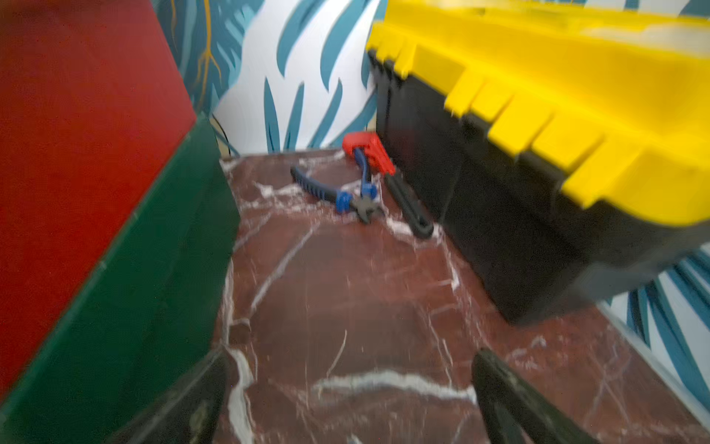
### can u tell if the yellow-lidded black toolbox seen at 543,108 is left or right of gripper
right

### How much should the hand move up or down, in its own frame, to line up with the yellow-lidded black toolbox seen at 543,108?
0.077 metres up

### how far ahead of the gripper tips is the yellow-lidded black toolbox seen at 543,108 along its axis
0.084 metres

